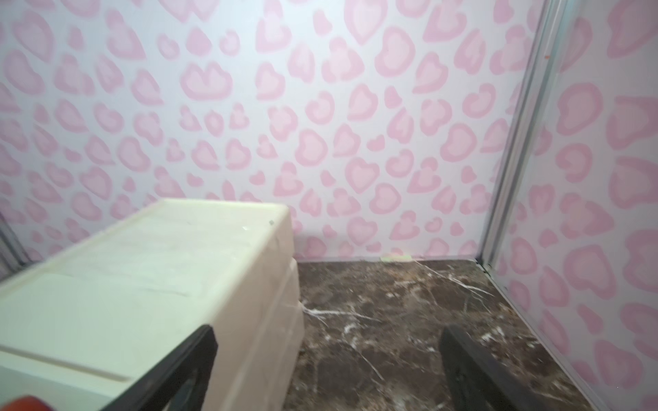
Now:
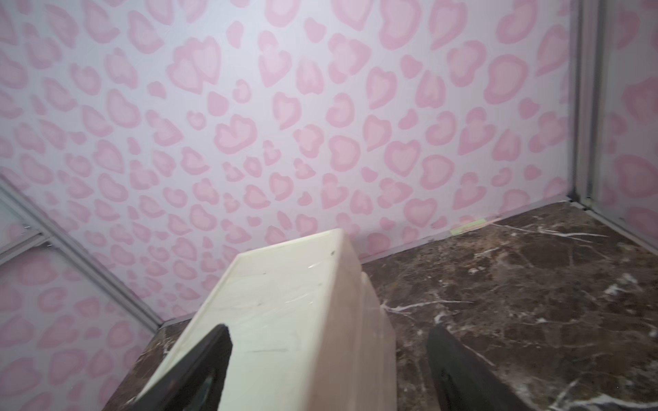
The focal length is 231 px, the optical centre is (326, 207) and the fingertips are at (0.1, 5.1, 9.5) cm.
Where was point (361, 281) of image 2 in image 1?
[289, 265]
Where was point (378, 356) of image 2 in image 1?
[281, 348]
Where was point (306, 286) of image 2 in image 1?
[232, 243]
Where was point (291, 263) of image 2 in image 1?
[219, 221]
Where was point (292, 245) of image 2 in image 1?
[230, 206]
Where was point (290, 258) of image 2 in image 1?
[219, 215]
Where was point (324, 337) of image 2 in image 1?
[236, 292]
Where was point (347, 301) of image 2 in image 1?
[270, 274]
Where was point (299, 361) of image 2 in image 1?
[200, 307]
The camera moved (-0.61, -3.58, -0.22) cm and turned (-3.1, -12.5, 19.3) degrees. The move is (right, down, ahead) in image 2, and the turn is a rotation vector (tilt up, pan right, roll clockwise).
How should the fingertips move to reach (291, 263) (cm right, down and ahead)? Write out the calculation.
In image 1: (219, 221)
Lens distortion: small, but non-square pixels can throw off triangulation
Estimated depth ≈ 28.1 cm
Right of the camera ≈ -4.3 cm
Down from the camera ≈ 6.4 cm
Offset = (right, down, depth) − fingertips = (-4.3, 6.4, 28.1) − (0.1, 5.1, 9.5) = (-4.4, 1.3, 18.6) cm
Would the fingertips close on that exact spot? no
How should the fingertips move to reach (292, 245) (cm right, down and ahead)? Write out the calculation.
In image 1: (230, 206)
Lens distortion: small, but non-square pixels can throw off triangulation
Estimated depth ≈ 31.4 cm
Right of the camera ≈ -4.6 cm
Down from the camera ≈ 4.8 cm
Offset = (right, down, depth) − fingertips = (-4.6, 4.8, 31.4) − (0.1, 5.1, 9.5) = (-4.7, -0.3, 21.9) cm
Would the fingertips close on that exact spot? no
